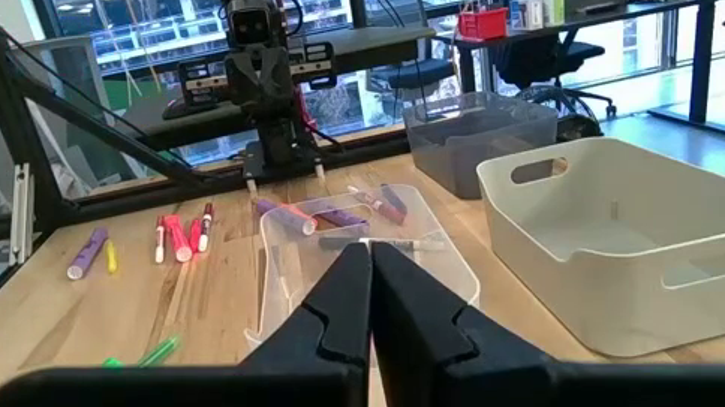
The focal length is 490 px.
For pixel x=84, y=250 versus pixel x=78, y=51, closer to the camera is pixel x=84, y=250.
Between pixel x=336, y=277 and pixel x=84, y=329, the one that comes first in depth is pixel x=336, y=277.
Given pixel x=134, y=153 and pixel x=438, y=0, the farther one from the lens is pixel x=438, y=0.
Along the camera's viewing axis, pixel x=117, y=247 is 610mm out.
As the crow flies, pixel x=134, y=153 to pixel x=117, y=247 is 156mm.
